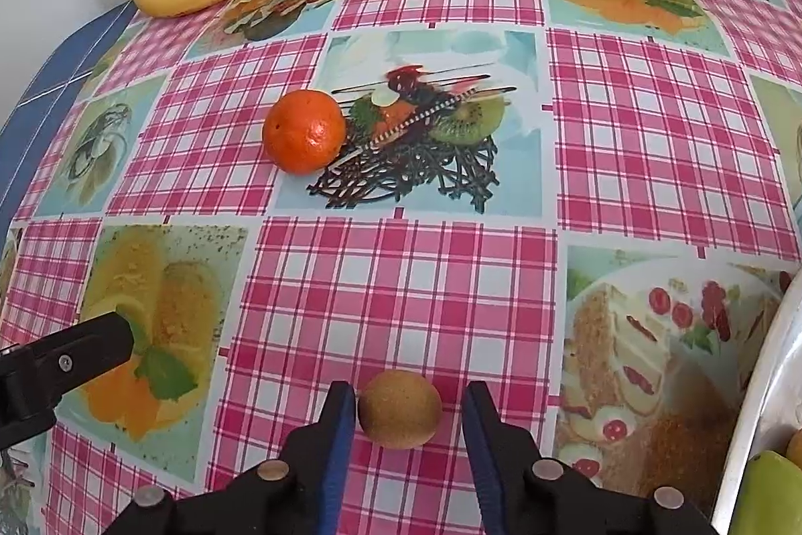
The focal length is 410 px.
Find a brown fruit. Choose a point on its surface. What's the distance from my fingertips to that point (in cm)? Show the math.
Where the fingertips would meet: pixel (407, 401), depth ≈ 12.9 cm
Brown fruit: pixel (400, 410), depth ≈ 11.8 cm
Ahead = object depth − fingertip depth = 11.8 − 12.9 = -1.1 cm
Right of the fingertips ≈ -0.2 cm
Down from the fingertips ≈ 0.0 cm
Straight-line distance = √(ahead² + right² + down²) = √((-1.1)² + (-0.2)² + 0.0²) = 1.1 cm
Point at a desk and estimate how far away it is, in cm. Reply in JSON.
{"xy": [426, 298], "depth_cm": 14.9}
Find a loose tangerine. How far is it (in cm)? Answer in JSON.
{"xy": [305, 129], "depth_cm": 15.3}
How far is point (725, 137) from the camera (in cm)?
14.4
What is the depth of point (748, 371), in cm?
11.4
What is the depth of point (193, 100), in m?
0.218
